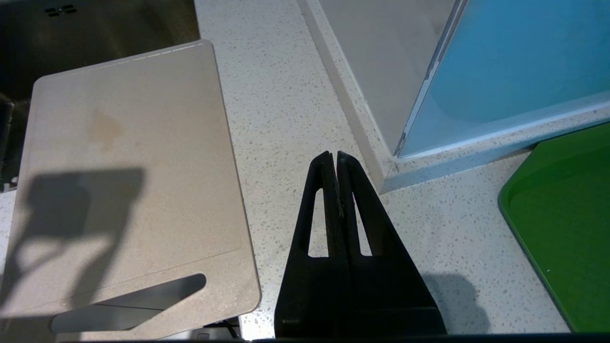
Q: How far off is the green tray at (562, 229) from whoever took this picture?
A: around 31 centimetres
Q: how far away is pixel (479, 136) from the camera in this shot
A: around 32 centimetres
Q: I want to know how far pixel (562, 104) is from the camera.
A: around 31 centimetres
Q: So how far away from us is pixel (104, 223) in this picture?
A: around 34 centimetres
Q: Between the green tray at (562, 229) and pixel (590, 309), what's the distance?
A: around 7 centimetres
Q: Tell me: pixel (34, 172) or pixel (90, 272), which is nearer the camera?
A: pixel (90, 272)
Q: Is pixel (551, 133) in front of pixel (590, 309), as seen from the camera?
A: no
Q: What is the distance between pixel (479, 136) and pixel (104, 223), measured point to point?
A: around 41 centimetres
